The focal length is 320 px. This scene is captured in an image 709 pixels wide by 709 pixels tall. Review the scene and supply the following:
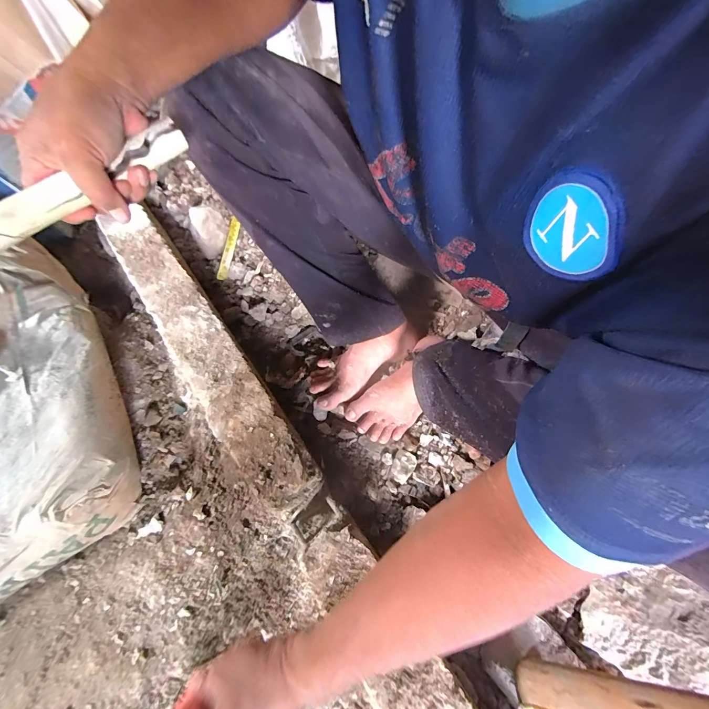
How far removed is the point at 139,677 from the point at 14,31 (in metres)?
0.907

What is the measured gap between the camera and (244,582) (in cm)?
43.0

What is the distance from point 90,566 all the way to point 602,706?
0.617 metres

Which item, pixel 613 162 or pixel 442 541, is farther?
pixel 442 541

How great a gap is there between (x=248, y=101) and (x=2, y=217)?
9.53 inches

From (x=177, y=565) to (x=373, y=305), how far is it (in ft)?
1.508

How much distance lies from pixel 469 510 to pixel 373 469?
0.313 m

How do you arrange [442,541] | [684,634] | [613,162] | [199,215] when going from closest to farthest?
[613,162] < [442,541] < [684,634] < [199,215]

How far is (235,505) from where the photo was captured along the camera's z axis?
0.449 metres

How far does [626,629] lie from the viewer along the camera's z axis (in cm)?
41.4

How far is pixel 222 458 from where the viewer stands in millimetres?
477

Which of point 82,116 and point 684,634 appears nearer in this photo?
point 82,116

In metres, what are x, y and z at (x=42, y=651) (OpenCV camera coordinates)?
(-0.399, 0.380, 0.413)

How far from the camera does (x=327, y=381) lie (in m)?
0.567

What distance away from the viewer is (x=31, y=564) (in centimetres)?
38.5

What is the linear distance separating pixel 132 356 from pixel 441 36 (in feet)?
1.912

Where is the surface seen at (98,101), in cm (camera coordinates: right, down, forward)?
(-19.9, -19.7, 25.1)

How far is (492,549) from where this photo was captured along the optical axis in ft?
0.693

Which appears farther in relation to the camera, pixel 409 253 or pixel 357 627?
pixel 409 253

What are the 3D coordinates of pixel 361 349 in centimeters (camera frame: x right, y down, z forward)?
(1.1, -0.9, 55.6)

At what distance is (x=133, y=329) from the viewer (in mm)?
570

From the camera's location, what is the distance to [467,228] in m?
0.257

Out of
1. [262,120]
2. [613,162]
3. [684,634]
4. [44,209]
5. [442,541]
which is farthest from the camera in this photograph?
[684,634]
